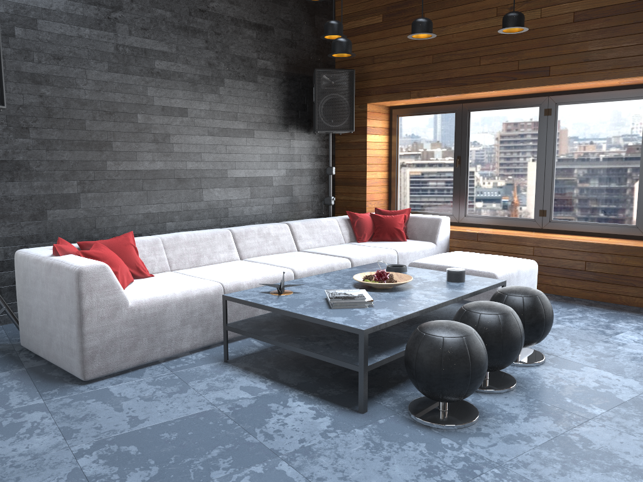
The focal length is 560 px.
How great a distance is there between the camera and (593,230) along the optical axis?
546 cm

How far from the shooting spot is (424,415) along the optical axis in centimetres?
271

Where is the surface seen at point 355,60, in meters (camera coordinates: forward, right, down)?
(6.64, 0.41, -2.14)

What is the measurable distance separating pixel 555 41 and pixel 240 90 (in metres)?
3.09

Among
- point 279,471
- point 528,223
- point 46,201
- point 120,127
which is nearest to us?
point 279,471

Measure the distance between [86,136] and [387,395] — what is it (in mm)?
3338

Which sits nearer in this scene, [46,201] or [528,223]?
[46,201]

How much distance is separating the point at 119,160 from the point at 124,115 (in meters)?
0.41

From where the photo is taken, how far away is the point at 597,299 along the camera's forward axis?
5.06m

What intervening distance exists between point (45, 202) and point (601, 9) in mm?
4947

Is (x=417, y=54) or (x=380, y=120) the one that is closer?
(x=417, y=54)

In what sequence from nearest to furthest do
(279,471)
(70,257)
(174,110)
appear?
(279,471) < (70,257) < (174,110)

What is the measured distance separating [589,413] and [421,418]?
33.9 inches

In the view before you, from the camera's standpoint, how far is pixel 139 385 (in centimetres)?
313

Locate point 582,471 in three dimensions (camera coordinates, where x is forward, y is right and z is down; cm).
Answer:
(225, 105, 93)

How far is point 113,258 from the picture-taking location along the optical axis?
3.60 meters

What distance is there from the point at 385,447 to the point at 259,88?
4478mm

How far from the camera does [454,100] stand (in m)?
6.32

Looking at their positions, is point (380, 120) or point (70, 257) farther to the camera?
point (380, 120)

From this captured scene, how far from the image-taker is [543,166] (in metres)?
5.72

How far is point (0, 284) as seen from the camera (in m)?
4.29

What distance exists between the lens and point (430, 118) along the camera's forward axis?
6.58 metres

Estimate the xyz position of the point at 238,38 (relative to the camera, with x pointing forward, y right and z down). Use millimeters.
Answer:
(5744, -858, -2077)
